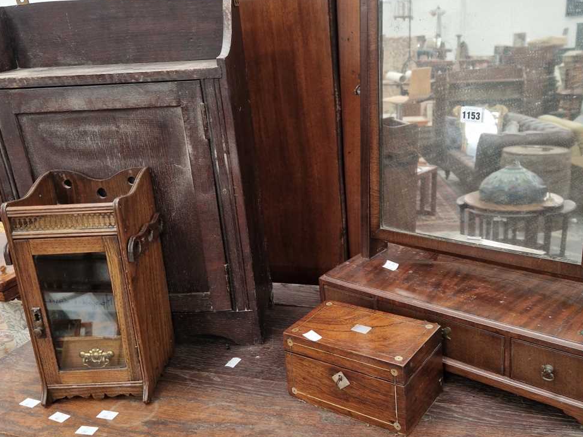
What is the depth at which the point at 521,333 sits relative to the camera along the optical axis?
89 cm

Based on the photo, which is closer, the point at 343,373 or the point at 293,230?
the point at 343,373

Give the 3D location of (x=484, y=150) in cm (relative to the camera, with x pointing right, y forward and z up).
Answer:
(34, 100, 12)

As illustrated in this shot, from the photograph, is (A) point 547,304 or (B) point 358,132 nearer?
(A) point 547,304

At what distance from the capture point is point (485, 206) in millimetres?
1030

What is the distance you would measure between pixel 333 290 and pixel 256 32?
0.64 metres

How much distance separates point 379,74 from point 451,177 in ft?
0.79

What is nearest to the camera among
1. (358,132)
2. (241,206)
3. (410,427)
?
(410,427)

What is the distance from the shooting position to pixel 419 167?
43.4 inches

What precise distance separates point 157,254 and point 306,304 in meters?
0.43

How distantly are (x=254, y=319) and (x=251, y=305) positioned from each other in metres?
0.04

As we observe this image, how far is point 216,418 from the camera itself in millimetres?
1016

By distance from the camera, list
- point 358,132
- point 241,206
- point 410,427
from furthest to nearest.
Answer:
point 358,132, point 241,206, point 410,427

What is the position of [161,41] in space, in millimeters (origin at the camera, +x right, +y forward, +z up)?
(-273, 1234, 374)

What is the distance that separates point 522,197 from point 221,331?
677mm

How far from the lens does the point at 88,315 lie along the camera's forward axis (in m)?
1.07

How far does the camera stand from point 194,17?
122cm

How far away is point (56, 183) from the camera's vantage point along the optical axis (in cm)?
117

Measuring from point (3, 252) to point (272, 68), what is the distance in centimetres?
110

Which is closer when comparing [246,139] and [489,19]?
[489,19]

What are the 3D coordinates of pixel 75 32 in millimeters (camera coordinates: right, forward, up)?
(-455, 1244, 393)

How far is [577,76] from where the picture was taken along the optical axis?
2.84 ft

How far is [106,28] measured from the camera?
1.24 m
